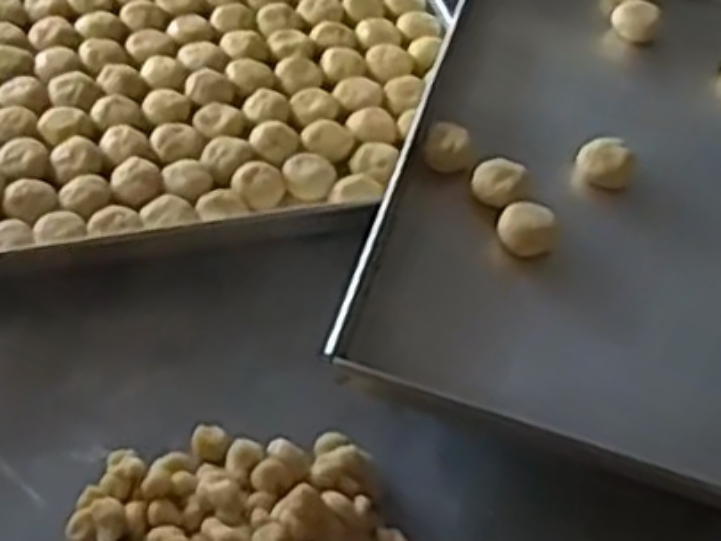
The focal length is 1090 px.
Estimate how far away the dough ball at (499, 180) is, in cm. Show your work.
Edges: (469, 183), (528, 183)
Physical size: about 4.1 cm
Apparent size = 528 - 469 = 59 px
Depth = focal length * physical size / apparent size = 1090 * 4.1 / 59 = 75.7 cm
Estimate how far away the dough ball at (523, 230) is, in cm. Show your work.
Edges: (495, 229), (558, 229)
Physical size: about 4.2 cm
Apparent size = 558 - 495 = 63 px
Depth = focal length * physical size / apparent size = 1090 * 4.2 / 63 = 72.7 cm
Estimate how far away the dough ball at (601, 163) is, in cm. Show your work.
Edges: (574, 164), (634, 164)
Physical size: about 4.4 cm
Apparent size = 634 - 574 = 60 px
Depth = focal length * physical size / apparent size = 1090 * 4.4 / 60 = 79.9 cm
